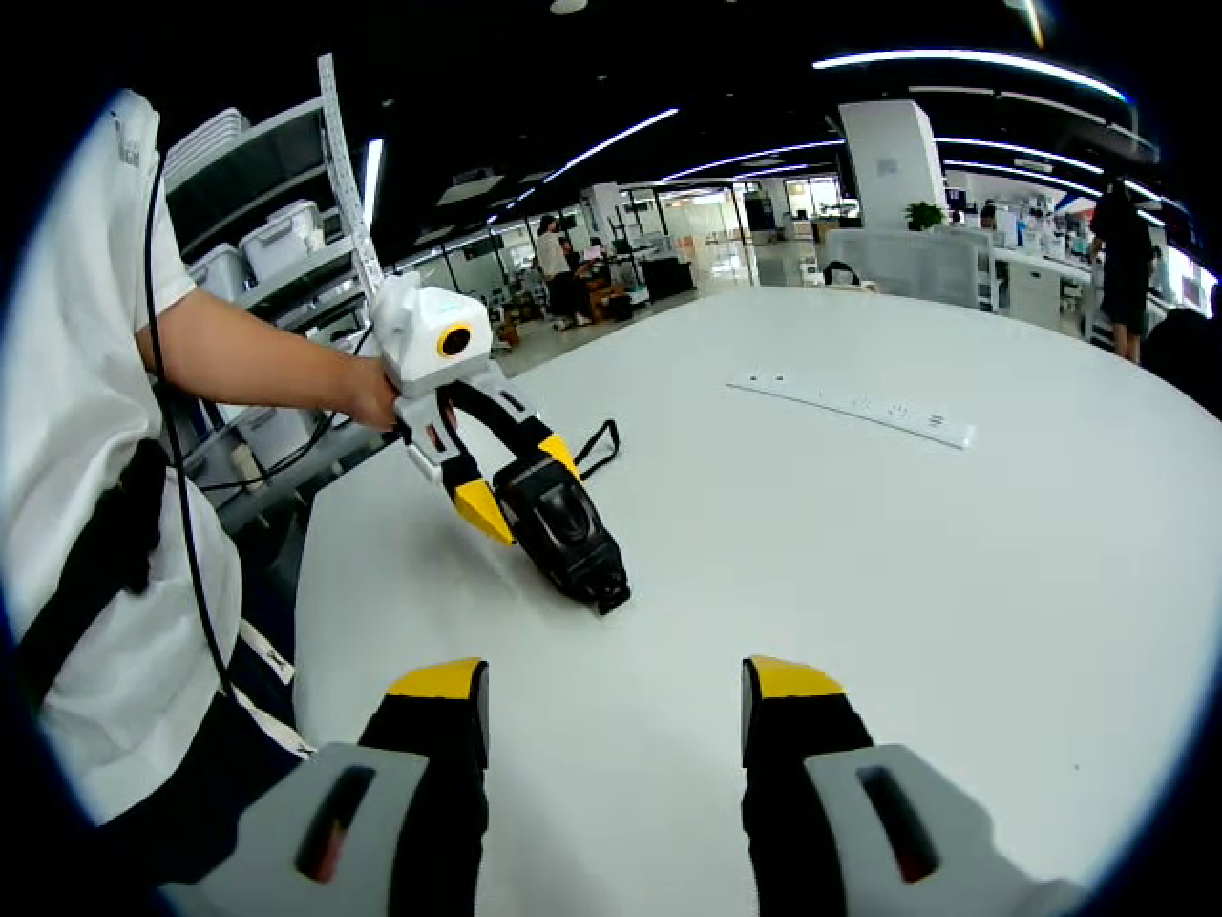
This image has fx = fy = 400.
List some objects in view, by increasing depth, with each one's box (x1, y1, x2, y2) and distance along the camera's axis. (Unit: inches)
- white power strip: [727, 373, 976, 449]; 11.6 in
- metal shelf: [277, 283, 365, 332]; 63.6 in
- white pillar: [760, 178, 789, 227]; 179.3 in
- white pillar: [580, 183, 621, 246]; 191.6 in

